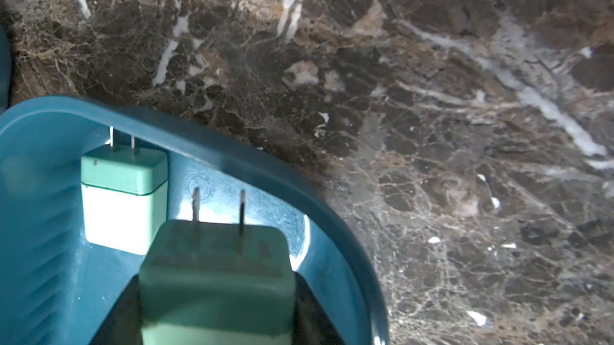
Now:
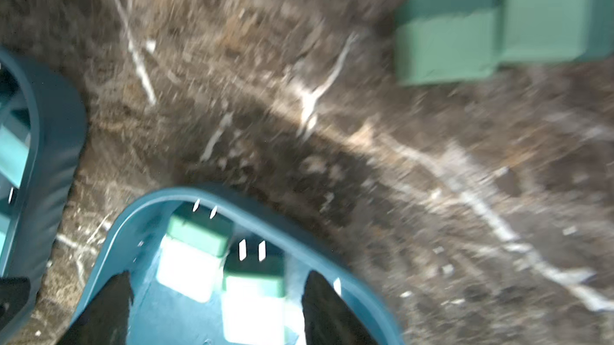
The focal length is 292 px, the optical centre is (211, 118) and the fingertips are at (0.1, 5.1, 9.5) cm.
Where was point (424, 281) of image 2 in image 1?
[462, 220]
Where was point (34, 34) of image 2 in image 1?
out of view
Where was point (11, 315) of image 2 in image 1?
out of view
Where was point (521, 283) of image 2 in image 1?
[610, 214]
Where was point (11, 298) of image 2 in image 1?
out of view
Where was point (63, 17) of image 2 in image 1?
out of view
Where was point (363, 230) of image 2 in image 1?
[374, 157]
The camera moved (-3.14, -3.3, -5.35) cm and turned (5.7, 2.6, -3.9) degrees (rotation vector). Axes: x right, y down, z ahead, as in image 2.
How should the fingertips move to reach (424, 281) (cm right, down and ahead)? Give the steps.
In image 1: (462, 220)
Lens distortion: small
Without the rotation = (462, 220) rotated by (-5.7, -2.6, 3.9) degrees = (441, 266)
Shift in x = 441 - 424 = 17 px
Pixels from centre = 441 - 211 = 230 px
Depth = (focal length * move right - pixels from centre * move ahead) / shift = (292 * (-3.14) - 230 * (-5.35)) / 17 = (-916.88 - (-1230.5)) / 17 = 313.62 / 17 = 18.4 cm
Right of the camera ≈ 13.5 cm
Down from the camera ≈ 9.6 cm
Offset = (right, down, depth) - fingertips = (13.5, 9.6, 18.4) - (0.1, 5.1, 9.5) = (13.4, 4.5, 8.9) cm
Between the fingers? no
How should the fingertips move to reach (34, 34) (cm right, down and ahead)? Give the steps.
In image 1: out of view, so can't triangulate
Depth by eye ≈ 24.5 cm
Right of the camera ≈ -14.8 cm
Down from the camera ≈ -6.6 cm
Offset = (right, down, depth) - fingertips = (-14.8, -6.6, 24.5) - (0.1, 5.1, 9.5) = (-14.9, -11.7, 15.0) cm
Between the fingers? no
